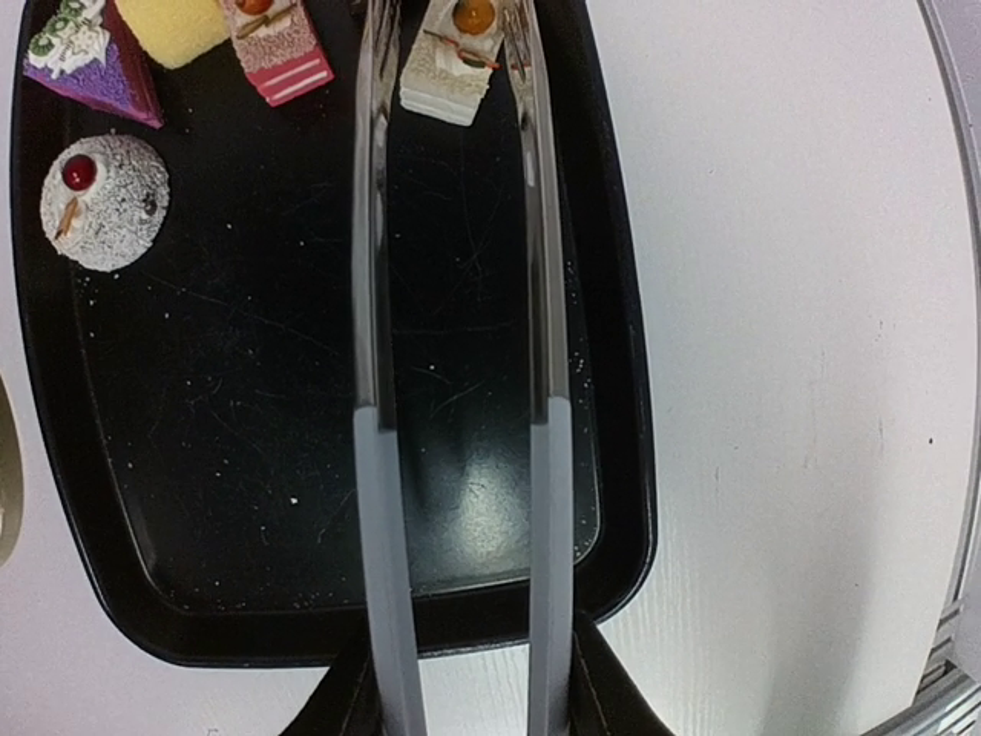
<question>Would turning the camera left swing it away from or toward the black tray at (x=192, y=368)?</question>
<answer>toward</answer>
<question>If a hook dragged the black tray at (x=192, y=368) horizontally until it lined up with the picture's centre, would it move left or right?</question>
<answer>right</answer>
